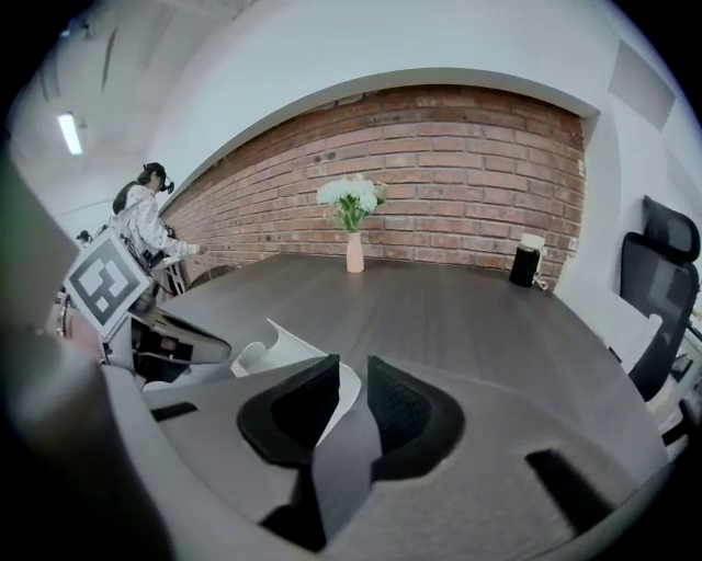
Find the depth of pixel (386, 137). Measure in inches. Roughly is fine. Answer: It's roughly 20 in from the lens.
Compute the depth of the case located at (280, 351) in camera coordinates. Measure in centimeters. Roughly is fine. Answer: The case located at (280, 351) sits about 24 cm away.
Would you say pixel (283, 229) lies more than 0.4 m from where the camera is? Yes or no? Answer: yes
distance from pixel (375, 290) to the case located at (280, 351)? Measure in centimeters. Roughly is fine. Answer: About 27 cm.
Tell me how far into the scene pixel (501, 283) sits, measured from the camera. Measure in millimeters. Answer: Roughly 407 mm.
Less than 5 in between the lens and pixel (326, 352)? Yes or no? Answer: no
